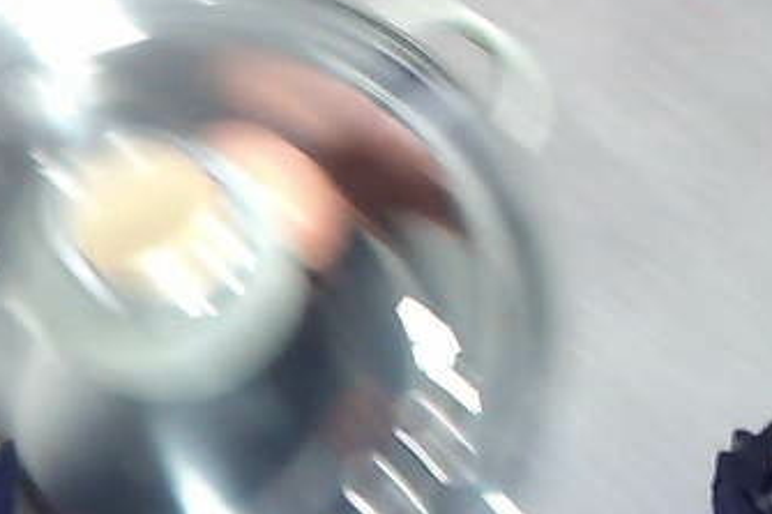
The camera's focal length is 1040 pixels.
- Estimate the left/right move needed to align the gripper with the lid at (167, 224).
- 52 millimetres to the left or so.
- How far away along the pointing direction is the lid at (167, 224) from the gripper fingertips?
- 136 millimetres more.
